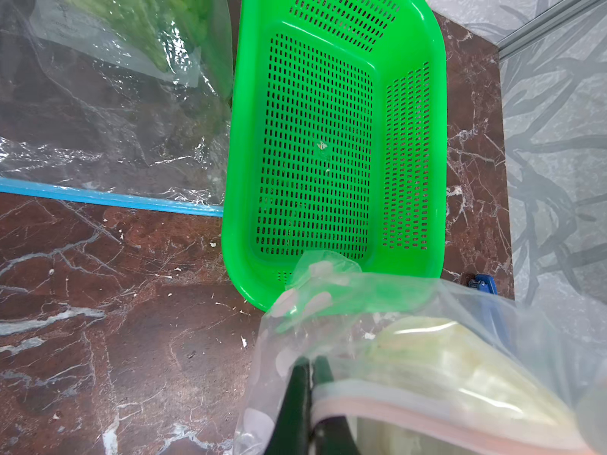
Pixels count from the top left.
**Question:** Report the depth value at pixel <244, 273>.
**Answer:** About 8.5 inches from the camera.

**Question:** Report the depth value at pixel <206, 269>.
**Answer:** About 11.6 inches from the camera.

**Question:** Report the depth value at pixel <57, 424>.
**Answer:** About 9.4 inches from the camera.

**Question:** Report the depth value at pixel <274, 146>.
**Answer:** About 13.1 inches from the camera.

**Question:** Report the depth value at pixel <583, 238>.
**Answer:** About 19.1 inches from the camera.

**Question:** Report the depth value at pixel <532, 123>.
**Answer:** About 22.1 inches from the camera.

